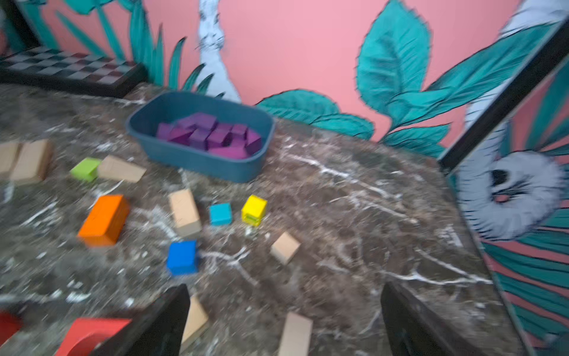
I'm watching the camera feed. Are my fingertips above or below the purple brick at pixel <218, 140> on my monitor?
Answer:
below
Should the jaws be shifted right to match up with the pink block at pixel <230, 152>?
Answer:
no
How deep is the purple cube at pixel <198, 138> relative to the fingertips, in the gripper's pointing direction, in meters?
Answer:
approx. 0.316 meters
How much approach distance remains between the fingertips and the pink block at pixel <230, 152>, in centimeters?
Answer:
approx. 27.0 centimeters
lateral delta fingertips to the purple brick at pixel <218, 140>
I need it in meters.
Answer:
left 0.128 meters
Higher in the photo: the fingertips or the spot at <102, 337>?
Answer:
the fingertips
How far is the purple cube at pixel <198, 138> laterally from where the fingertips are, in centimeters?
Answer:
left 16.4 centimeters
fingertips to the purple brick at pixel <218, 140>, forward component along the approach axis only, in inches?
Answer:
approx. 12.6 inches
